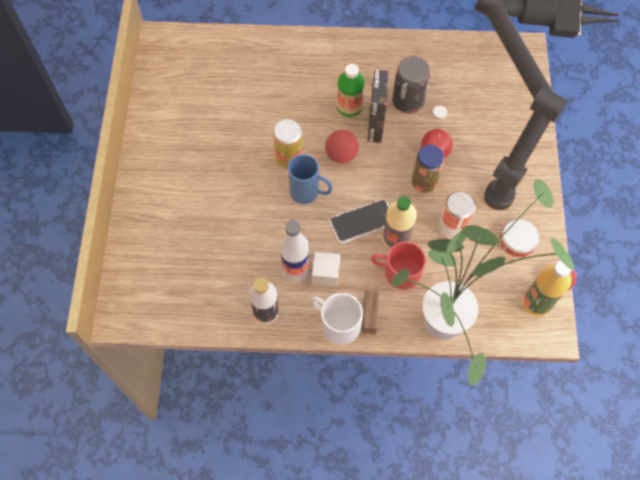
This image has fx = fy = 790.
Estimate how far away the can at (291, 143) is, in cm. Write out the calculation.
Actual span ~ 6.2 cm
Opposite edges: (274, 143), (301, 143)
Span in the image = 301 - 274 = 27 px
Distance = focal length * actual span / span in the image = 790 * 6.2 / 27 = 181.4 cm
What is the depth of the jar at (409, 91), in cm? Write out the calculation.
Actual span ~ 14.0 cm
Opposite edges: (406, 112), (415, 56)
Span in the image = sqrt((415 - 406)**2 + (112 - 56)**2) = 57 px
Distance = focal length * actual span / span in the image = 790 * 14.0 / 57 = 194.0 cm
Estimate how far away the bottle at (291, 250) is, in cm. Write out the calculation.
Actual span ~ 5.5 cm
Opposite edges: (281, 251), (307, 250)
Span in the image = sqrt((307 - 281)**2 + (251 - 250)**2) = 26 px
Distance = focal length * actual span / span in the image = 790 * 5.5 / 26 = 167.1 cm
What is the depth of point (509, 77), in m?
2.018
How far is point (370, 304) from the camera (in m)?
1.718
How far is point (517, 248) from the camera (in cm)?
178.2
